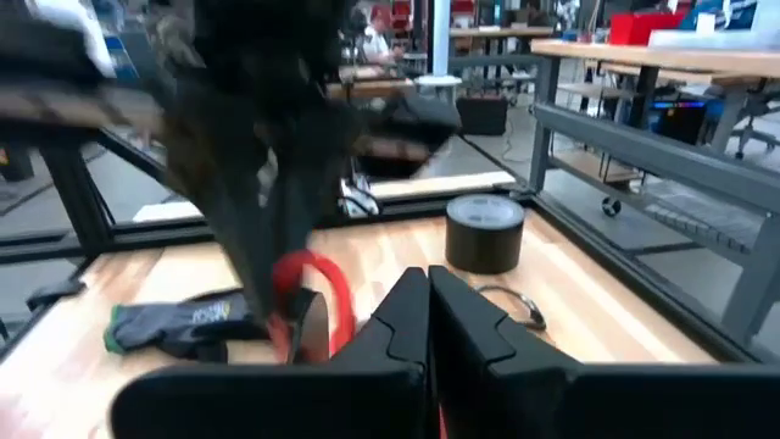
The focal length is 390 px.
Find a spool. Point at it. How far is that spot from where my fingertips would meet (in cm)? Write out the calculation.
Where the fingertips would meet: pixel (426, 282), depth ≈ 10.9 cm
Spool: pixel (485, 217), depth ≈ 52.7 cm
Forward = object depth − fingertip depth = 52.7 − 10.9 = 41.8 cm
Right of the fingertips ≈ 11.9 cm
Down from the fingertips ≈ -1.6 cm
Distance = √(forward² + right² + down²) = √(41.8² + 11.9² + (-1.6)²) = 43.5 cm
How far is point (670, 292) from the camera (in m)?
0.455
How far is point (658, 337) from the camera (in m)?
0.414
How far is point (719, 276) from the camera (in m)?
1.782
